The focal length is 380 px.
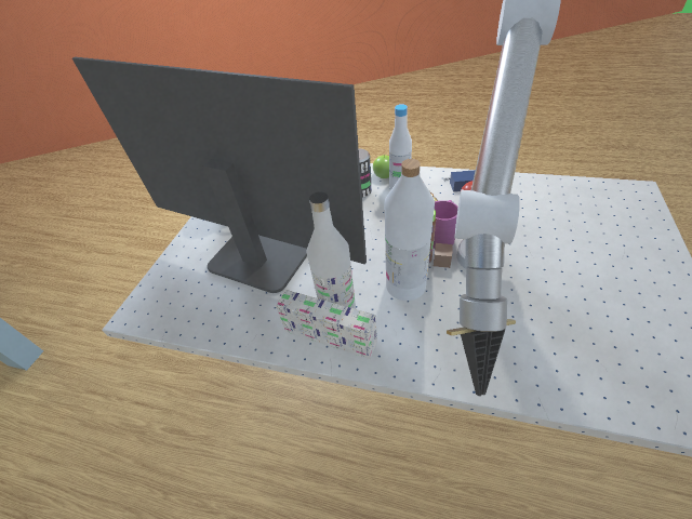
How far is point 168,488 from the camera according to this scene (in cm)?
131.2

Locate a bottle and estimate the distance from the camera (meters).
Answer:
(399,144), 0.975 meters

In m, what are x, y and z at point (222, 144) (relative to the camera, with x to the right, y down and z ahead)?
(-0.230, -0.213, 0.706)

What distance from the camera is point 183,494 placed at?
1.29 metres

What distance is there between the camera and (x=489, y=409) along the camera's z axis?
65.1cm

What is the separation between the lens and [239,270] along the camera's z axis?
0.91 m

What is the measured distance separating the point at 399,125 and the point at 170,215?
1876 millimetres

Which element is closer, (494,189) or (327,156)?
(494,189)

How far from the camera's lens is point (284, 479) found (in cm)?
129.8

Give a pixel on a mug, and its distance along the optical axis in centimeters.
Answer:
[444,226], 85.6 centimeters

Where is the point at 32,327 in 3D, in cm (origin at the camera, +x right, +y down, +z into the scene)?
(-152.6, 32.9, 185.5)

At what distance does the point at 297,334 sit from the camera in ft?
2.54

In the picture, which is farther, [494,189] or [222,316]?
[222,316]

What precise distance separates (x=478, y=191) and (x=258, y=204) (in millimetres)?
446

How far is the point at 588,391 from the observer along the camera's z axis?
65.1cm

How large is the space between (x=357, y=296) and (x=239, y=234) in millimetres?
297

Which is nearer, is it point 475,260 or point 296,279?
point 475,260

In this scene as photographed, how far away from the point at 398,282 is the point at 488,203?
0.31 m

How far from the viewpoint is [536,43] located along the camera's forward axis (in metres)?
0.56
